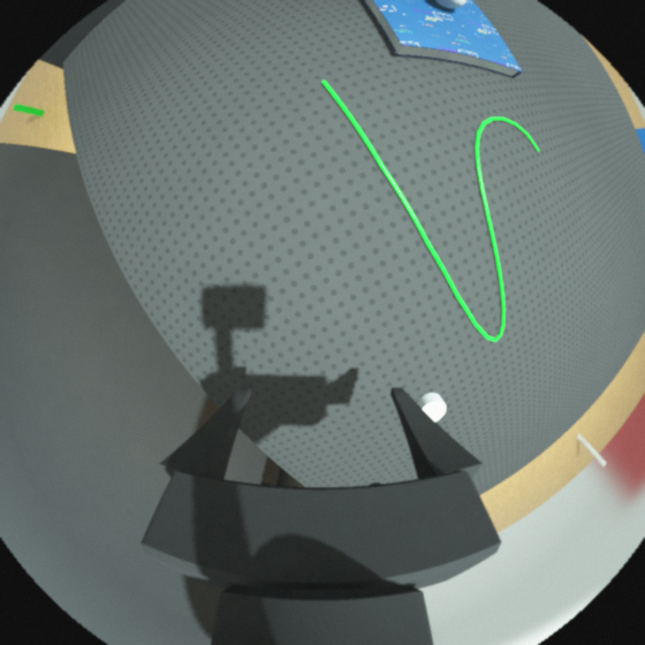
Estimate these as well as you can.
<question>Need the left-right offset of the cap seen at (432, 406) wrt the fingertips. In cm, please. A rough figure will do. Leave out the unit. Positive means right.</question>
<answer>10</answer>
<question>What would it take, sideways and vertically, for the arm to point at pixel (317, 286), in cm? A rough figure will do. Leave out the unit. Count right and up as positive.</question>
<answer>[0, 5]</answer>
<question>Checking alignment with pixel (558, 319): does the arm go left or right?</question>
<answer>right</answer>
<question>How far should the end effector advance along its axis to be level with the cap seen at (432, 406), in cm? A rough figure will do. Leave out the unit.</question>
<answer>4</answer>
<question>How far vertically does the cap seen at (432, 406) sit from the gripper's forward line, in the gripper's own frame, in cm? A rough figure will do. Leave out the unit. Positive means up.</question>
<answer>-5</answer>
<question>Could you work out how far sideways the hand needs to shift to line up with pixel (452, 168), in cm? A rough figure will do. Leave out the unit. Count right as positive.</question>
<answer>10</answer>
